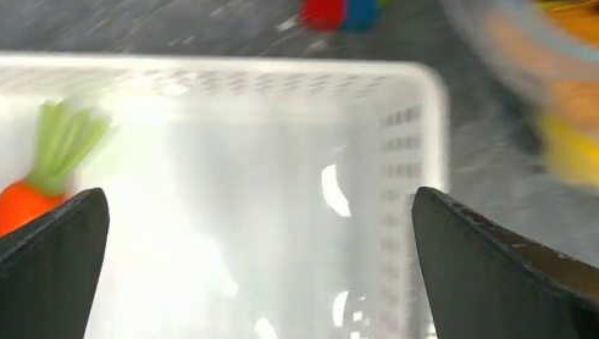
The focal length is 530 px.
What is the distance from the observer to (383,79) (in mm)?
271

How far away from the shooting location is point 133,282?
33.0 cm

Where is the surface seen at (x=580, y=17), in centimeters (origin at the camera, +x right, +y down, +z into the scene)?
(12.2, -6.6, 23.3)

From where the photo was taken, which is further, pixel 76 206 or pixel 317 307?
pixel 317 307

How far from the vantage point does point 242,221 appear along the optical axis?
33.6cm

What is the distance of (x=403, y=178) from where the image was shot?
292mm

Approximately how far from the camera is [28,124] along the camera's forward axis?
32.3 cm

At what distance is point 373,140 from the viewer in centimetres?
33.2

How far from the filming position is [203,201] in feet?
1.094

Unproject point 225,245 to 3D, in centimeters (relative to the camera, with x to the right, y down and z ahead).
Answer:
(-4.8, 4.8, 33.5)

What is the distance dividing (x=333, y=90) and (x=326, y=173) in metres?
0.060

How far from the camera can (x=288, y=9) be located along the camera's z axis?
1.120ft

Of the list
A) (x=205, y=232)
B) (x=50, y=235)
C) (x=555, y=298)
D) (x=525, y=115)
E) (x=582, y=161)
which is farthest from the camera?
(x=525, y=115)

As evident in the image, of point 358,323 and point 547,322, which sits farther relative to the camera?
point 358,323

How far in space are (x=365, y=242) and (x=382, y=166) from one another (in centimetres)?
5.3

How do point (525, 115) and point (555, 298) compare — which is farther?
point (525, 115)

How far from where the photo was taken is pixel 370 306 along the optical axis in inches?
13.40

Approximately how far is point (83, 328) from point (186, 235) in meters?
0.205

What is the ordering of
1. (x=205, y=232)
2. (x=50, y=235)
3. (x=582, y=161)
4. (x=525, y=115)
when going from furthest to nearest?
1. (x=525, y=115)
2. (x=205, y=232)
3. (x=582, y=161)
4. (x=50, y=235)

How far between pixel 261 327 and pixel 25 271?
0.257 m

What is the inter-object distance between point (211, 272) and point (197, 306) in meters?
0.023

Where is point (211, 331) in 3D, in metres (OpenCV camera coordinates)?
(-0.056, 0.101, 0.335)

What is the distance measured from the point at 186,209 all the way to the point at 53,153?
8.6 cm
